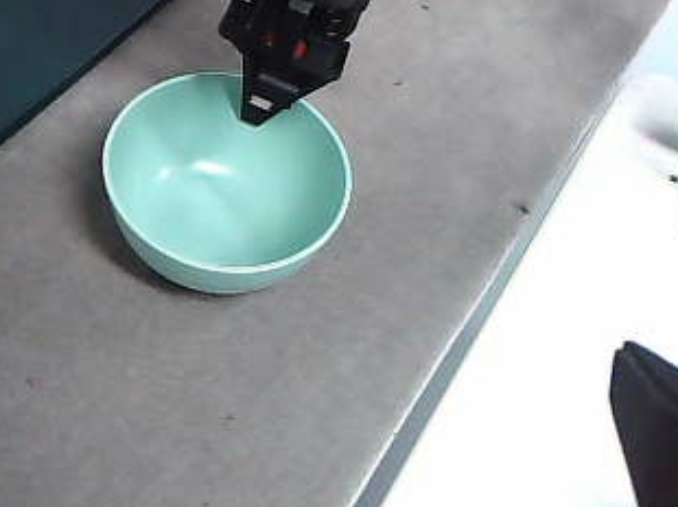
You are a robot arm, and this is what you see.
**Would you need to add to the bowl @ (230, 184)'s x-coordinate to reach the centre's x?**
yes

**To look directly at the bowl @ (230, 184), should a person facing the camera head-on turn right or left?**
right

